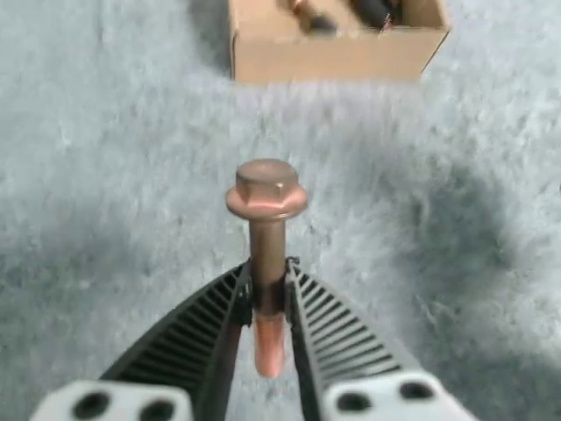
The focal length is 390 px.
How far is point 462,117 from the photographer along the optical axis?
0.311 meters

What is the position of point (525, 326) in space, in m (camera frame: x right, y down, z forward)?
(0.158, 0.076, 0.257)

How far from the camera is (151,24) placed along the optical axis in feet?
1.041

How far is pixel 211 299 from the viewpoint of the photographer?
111 mm

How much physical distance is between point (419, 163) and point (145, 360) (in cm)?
25.5

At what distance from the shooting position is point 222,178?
0.908 feet

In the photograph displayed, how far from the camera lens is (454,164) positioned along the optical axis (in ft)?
0.969

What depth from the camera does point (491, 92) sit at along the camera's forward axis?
32.1 cm

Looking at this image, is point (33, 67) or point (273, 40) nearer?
point (273, 40)

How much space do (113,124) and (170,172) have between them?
0.056 m

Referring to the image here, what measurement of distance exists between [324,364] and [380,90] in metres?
0.272

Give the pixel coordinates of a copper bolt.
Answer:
[265,197]

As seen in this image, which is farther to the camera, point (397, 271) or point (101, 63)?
point (101, 63)

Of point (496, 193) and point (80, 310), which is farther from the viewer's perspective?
point (496, 193)

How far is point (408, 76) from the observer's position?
317 millimetres

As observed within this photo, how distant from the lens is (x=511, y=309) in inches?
10.26

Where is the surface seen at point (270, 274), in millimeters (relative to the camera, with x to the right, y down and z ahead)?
(-4, 19, 118)

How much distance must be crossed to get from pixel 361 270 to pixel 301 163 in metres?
0.087
